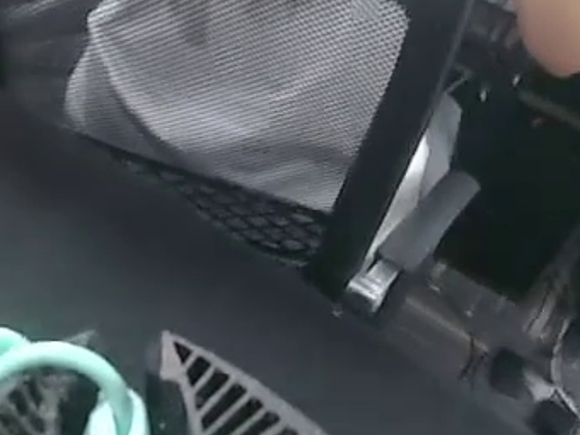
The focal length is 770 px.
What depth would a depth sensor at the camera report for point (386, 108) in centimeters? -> 51.7 cm.
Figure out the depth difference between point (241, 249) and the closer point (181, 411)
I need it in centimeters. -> 31.2 cm.
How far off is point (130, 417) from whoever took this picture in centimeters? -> 11.7 cm.
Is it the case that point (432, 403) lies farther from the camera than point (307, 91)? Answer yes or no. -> No.
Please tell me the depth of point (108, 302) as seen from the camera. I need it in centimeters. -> 37.3 cm.
